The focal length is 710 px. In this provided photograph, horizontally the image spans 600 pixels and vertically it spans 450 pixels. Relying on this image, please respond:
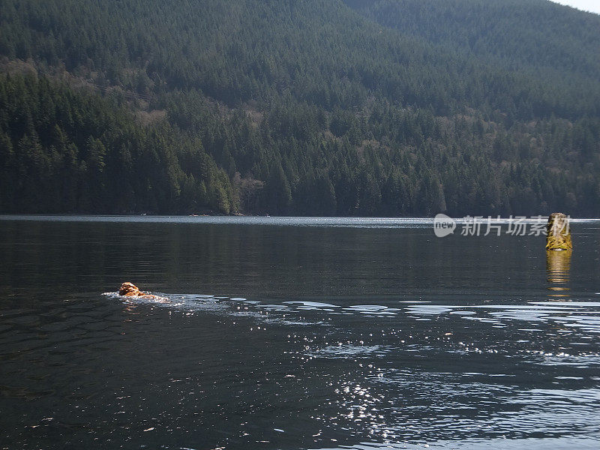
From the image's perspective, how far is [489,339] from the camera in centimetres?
2683

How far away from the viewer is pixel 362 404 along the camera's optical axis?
60.3 feet

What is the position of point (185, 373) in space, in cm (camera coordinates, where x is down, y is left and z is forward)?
(440, 338, 2100)

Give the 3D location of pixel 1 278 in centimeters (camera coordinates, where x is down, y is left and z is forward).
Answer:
(336, 1871, 4459)

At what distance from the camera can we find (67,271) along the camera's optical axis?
49.5 meters

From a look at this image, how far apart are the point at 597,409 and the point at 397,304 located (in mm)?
18430

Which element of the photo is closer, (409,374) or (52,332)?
(409,374)

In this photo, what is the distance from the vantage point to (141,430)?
1619 cm

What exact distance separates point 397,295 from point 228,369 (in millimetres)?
19632

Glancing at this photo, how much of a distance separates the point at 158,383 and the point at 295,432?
17.2ft

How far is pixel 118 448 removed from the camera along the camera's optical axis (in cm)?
1505

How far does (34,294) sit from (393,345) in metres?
20.9

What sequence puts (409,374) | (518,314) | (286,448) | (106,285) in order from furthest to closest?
(106,285)
(518,314)
(409,374)
(286,448)

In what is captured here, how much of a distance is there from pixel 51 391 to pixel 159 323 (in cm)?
1041

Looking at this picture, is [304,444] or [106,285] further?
[106,285]

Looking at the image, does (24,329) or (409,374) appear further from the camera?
(24,329)

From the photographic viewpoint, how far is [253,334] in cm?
2728

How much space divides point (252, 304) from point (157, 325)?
291 inches

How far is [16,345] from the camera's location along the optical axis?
24422 millimetres

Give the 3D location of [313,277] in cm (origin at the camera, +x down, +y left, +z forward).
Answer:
(366, -92, 4984)

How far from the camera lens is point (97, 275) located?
155 feet

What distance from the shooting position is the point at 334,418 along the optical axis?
17.3 metres

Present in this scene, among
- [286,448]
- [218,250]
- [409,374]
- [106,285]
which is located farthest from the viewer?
[218,250]
